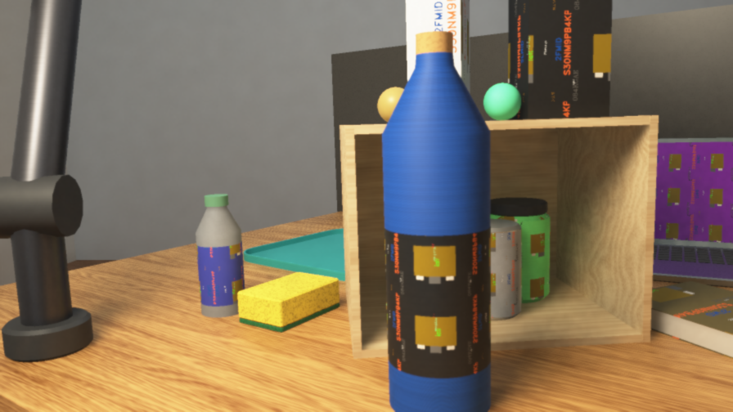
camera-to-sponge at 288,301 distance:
697 mm.
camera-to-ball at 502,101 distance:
613 mm.
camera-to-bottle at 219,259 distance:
745 mm.
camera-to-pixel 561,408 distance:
492 mm.
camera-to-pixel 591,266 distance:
745 mm.
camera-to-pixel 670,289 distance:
728 mm.
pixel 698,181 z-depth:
1050 mm.
